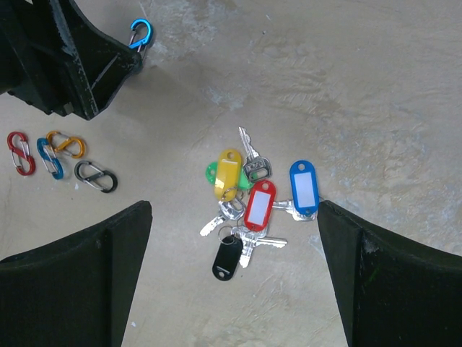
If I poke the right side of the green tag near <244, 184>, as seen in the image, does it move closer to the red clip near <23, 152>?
yes
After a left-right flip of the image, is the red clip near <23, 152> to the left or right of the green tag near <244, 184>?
right
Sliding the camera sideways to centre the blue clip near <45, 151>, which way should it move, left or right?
left
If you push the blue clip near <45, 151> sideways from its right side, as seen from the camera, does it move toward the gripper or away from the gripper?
away from the gripper
